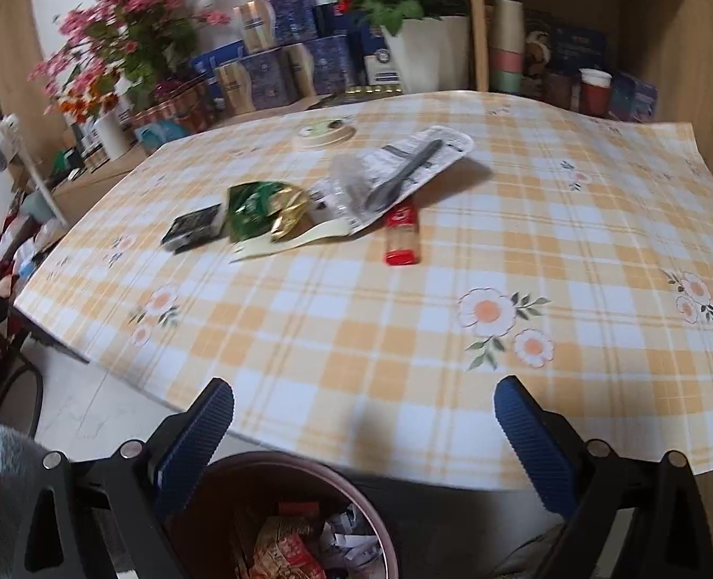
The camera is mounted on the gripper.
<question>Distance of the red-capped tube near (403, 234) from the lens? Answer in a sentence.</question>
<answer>That's 25.2 cm.</answer>
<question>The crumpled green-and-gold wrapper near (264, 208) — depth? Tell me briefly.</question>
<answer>Somewhere near 27.8 cm.</answer>
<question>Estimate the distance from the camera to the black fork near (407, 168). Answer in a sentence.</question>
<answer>The black fork near (407, 168) sits about 27.6 cm away.</answer>
